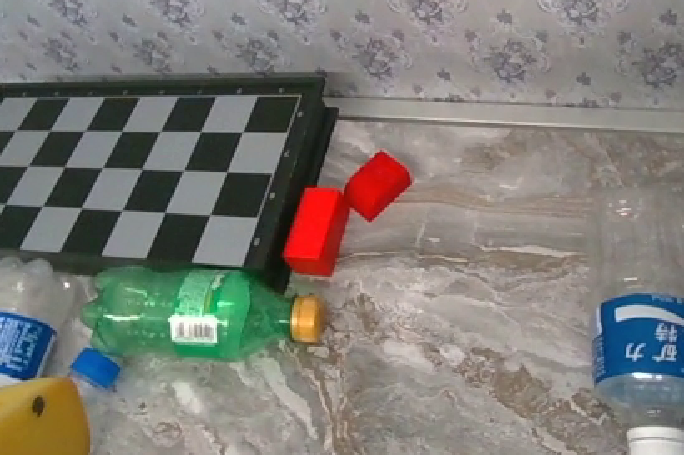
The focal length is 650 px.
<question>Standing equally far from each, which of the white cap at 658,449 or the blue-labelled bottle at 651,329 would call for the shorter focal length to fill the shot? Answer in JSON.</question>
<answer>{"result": "the blue-labelled bottle"}</answer>
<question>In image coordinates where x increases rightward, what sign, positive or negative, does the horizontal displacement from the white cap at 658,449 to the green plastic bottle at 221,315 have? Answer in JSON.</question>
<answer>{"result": "negative"}</answer>
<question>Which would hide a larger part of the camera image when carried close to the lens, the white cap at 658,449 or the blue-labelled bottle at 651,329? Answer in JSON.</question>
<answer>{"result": "the blue-labelled bottle"}</answer>
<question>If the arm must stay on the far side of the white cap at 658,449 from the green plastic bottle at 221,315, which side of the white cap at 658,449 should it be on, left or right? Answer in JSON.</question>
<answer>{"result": "right"}</answer>
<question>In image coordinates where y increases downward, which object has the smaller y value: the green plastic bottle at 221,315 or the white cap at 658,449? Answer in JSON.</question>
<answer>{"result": "the green plastic bottle"}</answer>
